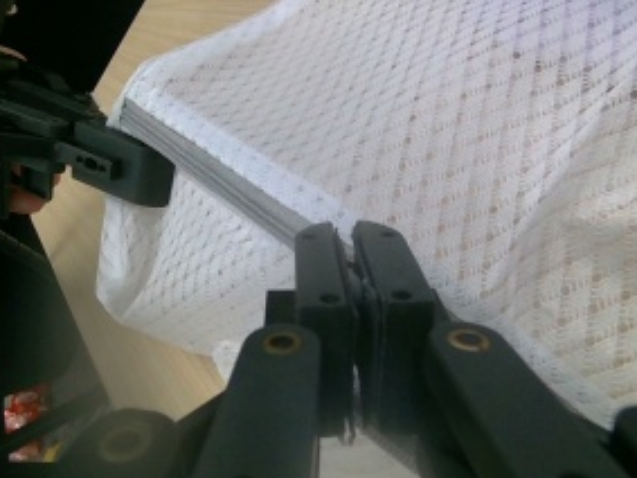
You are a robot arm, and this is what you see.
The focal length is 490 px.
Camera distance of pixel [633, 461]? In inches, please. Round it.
2 in.
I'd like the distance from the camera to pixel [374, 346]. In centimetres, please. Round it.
8 cm.
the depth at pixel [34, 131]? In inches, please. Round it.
6 in.
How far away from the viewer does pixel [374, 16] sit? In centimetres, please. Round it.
19 cm.
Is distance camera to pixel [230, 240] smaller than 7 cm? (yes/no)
No.
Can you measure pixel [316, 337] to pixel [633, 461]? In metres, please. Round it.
0.04 m.
